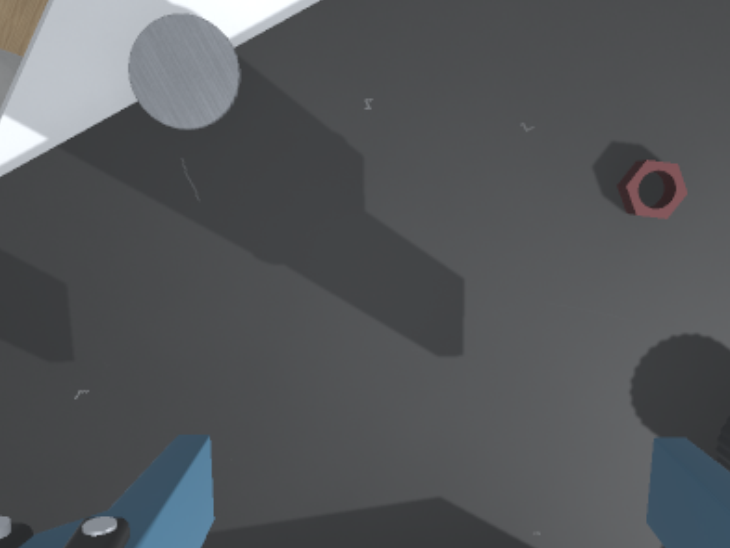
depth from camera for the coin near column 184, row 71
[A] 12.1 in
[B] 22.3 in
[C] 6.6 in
C
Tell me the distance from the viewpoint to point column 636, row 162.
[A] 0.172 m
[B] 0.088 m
A
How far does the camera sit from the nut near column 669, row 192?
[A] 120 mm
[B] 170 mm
B
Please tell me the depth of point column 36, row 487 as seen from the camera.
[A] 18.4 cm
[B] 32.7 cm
A
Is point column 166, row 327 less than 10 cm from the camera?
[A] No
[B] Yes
A
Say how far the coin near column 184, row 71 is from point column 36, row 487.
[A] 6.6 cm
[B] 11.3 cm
B
